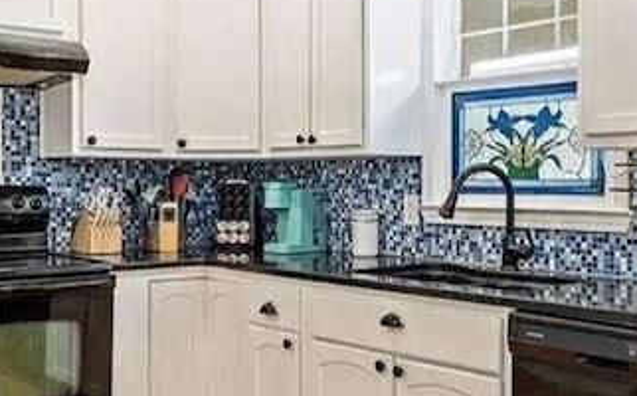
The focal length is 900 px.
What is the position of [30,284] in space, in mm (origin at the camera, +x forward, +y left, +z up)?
(2739, 848, -253)

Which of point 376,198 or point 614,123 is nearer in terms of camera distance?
point 614,123

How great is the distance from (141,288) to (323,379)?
28.9 inches

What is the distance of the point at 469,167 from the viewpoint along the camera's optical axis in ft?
9.05

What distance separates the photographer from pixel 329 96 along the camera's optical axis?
118 inches

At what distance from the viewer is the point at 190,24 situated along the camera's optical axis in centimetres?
328

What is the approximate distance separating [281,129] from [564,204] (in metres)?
1.06

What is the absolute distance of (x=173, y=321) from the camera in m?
3.08

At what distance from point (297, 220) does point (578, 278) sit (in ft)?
3.71

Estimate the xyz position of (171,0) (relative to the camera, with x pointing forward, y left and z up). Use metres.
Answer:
(3.29, 0.53, 0.71)

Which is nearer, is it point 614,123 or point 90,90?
point 614,123

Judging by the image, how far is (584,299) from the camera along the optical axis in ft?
6.57

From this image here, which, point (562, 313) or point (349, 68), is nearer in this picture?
point (562, 313)

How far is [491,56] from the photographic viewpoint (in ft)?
9.60

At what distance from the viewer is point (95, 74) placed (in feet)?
10.3

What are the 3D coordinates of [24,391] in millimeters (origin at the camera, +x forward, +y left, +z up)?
(2742, 863, -568)

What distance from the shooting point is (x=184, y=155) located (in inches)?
130

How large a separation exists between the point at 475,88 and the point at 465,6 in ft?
0.96

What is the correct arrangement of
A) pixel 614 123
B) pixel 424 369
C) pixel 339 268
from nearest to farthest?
pixel 614 123, pixel 424 369, pixel 339 268

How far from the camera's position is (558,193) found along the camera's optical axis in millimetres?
2661

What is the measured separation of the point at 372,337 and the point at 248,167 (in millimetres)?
1454

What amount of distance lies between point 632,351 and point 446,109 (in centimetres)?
139

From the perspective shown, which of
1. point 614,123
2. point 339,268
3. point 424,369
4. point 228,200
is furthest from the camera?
point 228,200
